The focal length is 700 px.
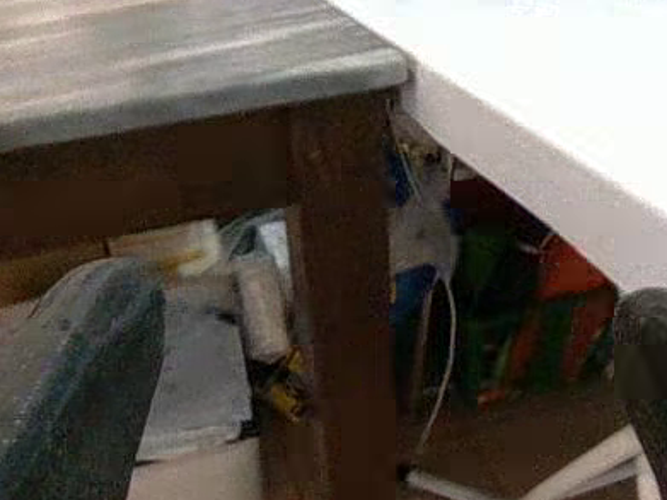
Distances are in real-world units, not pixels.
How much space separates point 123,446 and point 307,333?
44.8cm

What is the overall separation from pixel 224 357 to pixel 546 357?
0.479 metres

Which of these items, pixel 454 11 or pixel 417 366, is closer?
pixel 454 11

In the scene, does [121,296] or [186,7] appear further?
[186,7]

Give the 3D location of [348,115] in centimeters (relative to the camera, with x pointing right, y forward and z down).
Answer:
(0.9, 40.3, -7.8)

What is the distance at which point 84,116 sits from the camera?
352 mm

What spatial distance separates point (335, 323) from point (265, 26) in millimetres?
213

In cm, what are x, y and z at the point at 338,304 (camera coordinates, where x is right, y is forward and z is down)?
(0.4, 49.7, 3.9)

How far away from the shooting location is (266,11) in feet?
1.652

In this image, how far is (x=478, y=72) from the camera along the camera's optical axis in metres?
0.365

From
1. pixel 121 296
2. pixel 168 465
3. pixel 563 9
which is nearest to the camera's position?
pixel 121 296

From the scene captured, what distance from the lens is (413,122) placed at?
1.341 feet

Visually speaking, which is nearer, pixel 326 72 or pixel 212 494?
pixel 326 72

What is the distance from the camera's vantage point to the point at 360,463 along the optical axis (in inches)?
23.99

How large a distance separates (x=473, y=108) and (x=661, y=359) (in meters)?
0.274

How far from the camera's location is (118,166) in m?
0.378

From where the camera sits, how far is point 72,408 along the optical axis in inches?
2.67

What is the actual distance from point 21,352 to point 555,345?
1012mm

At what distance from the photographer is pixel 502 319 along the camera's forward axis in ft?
3.109

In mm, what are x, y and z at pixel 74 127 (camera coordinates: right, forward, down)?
(-132, 354, -62)

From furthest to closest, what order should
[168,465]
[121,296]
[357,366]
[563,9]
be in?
[168,465] > [357,366] > [563,9] > [121,296]

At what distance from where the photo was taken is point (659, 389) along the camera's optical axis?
3.48 inches
